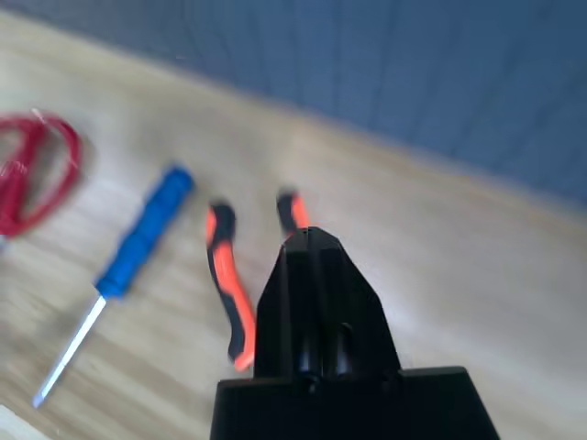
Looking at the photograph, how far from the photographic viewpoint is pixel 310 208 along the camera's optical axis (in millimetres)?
241

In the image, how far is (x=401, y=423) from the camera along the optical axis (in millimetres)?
57

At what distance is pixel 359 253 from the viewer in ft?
0.76

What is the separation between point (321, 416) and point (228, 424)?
1.5 centimetres

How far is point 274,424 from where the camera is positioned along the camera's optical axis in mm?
57

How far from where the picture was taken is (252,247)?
0.780 feet

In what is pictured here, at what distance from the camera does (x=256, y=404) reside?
60 mm

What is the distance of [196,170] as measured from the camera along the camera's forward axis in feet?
0.84

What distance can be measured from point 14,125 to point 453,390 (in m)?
0.34

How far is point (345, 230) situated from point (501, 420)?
5.47 inches

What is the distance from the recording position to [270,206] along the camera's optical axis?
245 millimetres

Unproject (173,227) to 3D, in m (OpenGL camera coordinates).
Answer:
(-0.078, -0.006, -0.247)

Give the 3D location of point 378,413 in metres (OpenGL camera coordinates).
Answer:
(0.015, -0.031, -0.058)

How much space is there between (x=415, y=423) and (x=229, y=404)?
3.0 centimetres

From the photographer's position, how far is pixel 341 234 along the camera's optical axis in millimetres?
234

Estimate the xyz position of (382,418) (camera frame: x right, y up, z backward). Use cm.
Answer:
(1.5, -3.2, -5.8)
